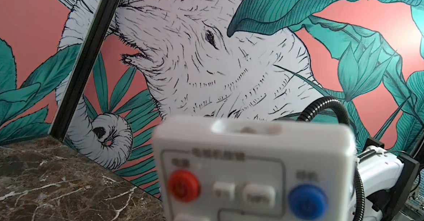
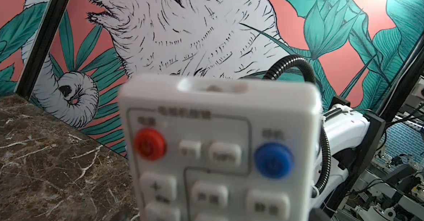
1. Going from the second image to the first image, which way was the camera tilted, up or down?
up
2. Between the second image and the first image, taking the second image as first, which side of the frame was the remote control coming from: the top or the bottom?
the top
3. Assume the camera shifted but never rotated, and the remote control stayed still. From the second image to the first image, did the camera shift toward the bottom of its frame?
no
